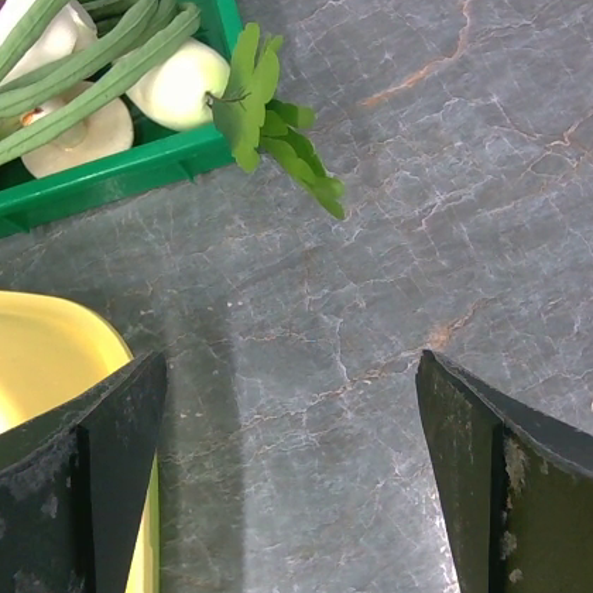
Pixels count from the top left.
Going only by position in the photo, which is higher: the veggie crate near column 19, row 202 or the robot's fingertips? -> the veggie crate near column 19, row 202
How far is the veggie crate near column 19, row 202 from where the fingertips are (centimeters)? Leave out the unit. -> 26.0
